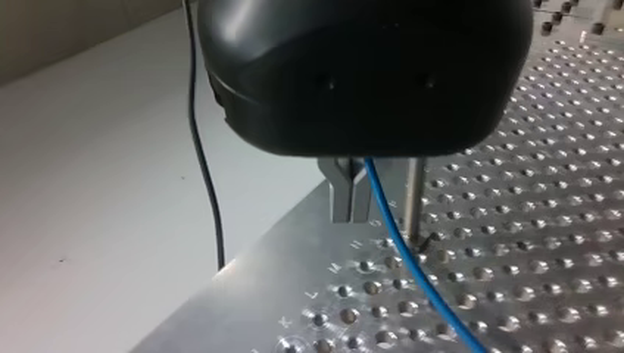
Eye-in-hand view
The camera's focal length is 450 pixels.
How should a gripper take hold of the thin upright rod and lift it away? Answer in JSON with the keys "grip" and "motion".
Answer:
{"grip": "close the fingers on opposite sides of the rod", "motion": "pull straight up without tilting"}
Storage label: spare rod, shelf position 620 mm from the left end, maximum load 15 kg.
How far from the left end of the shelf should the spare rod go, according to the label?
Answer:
The spare rod should go 620 mm from the left end.
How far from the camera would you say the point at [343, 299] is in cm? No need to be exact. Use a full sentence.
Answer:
The point at [343, 299] is at a depth of 22 centimeters.
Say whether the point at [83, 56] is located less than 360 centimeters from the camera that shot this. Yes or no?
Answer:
yes
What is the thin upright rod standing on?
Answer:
It is standing on a silver metal surface with rows of holes.
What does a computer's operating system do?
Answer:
It manages the computer's hardware and lets other programs run on it.
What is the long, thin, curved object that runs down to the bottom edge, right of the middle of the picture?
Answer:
It is a blue cable.
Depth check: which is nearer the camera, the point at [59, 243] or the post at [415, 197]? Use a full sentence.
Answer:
Of the point at [59, 243] and the post at [415, 197], the one in front from the camera's view is the post at [415, 197].
